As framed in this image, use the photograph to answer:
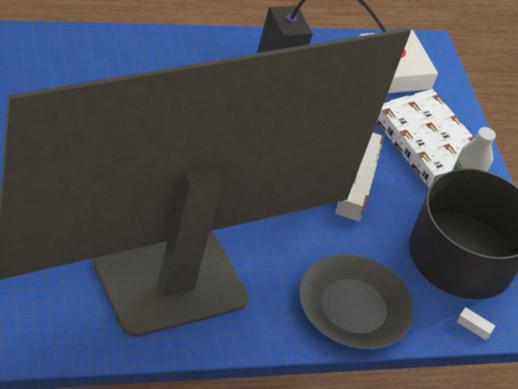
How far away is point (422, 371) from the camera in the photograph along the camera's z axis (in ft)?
9.49

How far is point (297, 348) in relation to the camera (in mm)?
2007

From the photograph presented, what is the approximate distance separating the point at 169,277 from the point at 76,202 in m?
0.26

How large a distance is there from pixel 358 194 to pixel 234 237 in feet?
0.78

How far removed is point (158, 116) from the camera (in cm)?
171.3

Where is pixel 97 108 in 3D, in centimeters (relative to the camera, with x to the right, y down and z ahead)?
(-21.0, -11.2, 164.7)

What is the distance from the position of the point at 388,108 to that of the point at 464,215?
0.26 m

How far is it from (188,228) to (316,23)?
6.117 feet

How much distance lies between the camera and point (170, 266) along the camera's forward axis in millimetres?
1951

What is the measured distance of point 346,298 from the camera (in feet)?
6.86

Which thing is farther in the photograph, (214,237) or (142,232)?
(214,237)

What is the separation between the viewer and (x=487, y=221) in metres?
2.27

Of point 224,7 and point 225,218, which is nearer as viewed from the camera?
point 225,218

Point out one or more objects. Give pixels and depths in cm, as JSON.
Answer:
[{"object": "pot", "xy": [473, 225], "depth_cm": 226.3}, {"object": "block", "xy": [475, 323], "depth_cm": 209.1}]

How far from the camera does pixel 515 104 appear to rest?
11.783ft

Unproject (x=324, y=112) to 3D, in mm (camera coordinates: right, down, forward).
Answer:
(98, -122, 1872)

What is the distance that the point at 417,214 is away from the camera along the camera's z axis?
88.95 inches

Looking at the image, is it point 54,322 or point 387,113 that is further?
point 387,113
